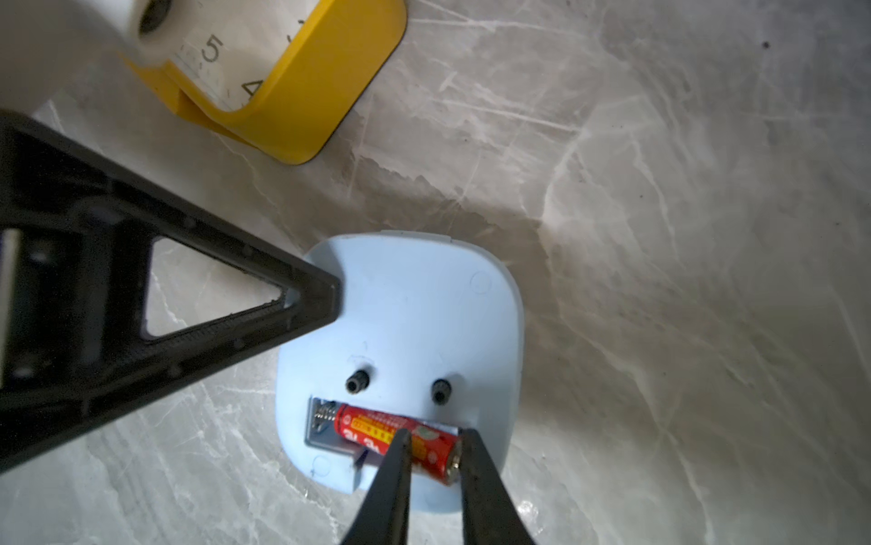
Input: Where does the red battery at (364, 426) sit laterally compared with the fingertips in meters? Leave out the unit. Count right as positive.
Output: -0.024
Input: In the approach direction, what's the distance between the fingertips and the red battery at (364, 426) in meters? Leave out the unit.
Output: 0.008
